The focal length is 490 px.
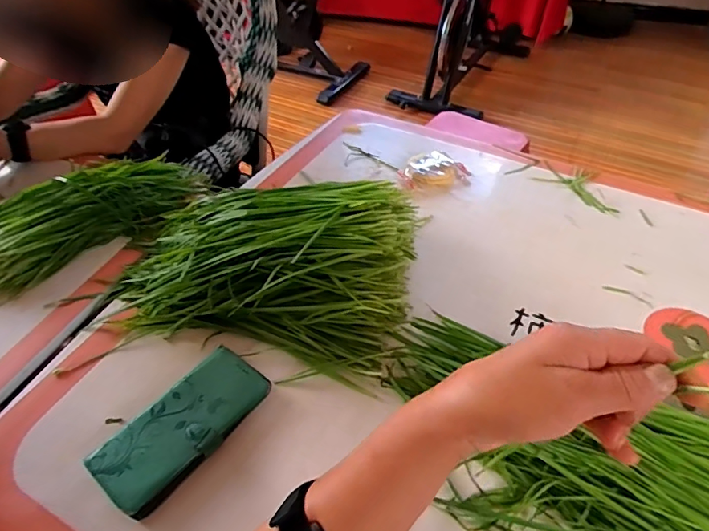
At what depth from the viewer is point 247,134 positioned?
1058 millimetres

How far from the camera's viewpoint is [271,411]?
0.483 m

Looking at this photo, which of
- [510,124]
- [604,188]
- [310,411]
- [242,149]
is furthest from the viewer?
[510,124]

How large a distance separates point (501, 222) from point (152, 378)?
49.3 cm

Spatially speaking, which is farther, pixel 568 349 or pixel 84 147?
pixel 84 147

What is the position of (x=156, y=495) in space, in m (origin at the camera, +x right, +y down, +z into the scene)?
(-0.168, 0.194, 0.407)

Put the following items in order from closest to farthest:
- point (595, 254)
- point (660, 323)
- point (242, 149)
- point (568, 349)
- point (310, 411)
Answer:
point (568, 349) → point (310, 411) → point (660, 323) → point (595, 254) → point (242, 149)

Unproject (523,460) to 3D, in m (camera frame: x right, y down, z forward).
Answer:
(0.147, 0.171, 0.432)

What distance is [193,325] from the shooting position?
0.529 meters

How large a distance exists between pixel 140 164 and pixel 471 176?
498 mm

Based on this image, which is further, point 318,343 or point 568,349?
point 318,343

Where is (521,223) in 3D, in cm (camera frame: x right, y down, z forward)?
(23.4, -5.9, 69.3)

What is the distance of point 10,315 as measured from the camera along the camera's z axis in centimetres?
54.3

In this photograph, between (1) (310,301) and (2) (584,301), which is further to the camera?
(2) (584,301)

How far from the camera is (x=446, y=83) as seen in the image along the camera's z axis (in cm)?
222.6

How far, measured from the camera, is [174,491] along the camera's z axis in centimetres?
43.0

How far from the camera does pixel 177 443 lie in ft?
1.412

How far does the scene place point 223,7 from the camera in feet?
3.732

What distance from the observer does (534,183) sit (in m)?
0.762

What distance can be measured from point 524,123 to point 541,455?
205.9 cm

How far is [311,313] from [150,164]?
38.8 cm

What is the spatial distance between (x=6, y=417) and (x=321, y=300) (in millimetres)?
327

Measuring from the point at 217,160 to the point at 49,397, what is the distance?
587mm
